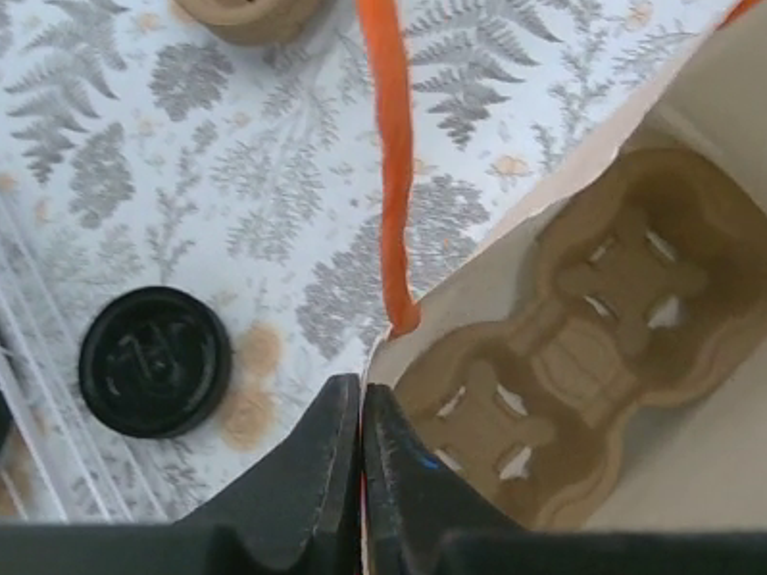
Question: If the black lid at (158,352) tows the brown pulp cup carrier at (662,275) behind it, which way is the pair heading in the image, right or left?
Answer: Left

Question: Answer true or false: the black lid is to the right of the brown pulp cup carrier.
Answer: False

